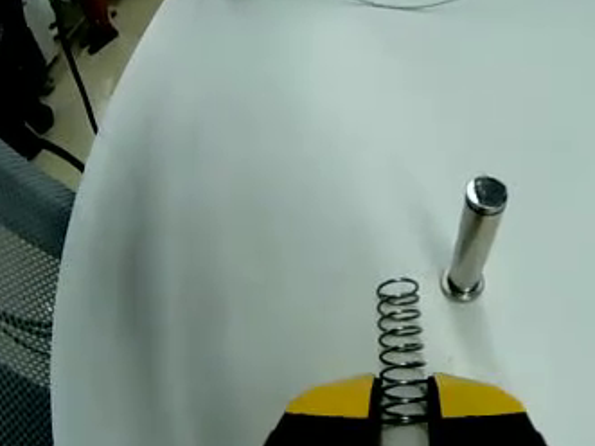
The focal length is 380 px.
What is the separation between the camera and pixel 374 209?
0.541 ft

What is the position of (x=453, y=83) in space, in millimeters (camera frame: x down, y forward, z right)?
(-85, 205, 92)

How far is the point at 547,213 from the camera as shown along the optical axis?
0.462 ft

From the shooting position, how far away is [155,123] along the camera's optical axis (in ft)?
0.817

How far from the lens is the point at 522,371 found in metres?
0.109

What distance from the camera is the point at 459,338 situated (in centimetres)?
12.3

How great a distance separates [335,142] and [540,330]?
0.439 feet

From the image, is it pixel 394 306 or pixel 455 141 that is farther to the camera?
pixel 455 141

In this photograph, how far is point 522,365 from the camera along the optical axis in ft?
0.362

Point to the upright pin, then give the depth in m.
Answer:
[473, 236], 0.098 m

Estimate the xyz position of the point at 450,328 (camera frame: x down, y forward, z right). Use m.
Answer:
(0.039, 0.127, 0.054)

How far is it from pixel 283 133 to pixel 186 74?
5.14 inches

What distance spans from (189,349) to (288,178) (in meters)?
0.093

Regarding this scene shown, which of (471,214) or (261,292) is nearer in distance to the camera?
(471,214)

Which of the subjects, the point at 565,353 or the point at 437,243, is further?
the point at 437,243

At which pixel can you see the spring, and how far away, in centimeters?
[401,331], 13.1 centimeters

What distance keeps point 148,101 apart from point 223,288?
0.603 feet

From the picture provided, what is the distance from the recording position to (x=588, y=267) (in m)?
0.121

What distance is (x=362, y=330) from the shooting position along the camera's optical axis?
135mm
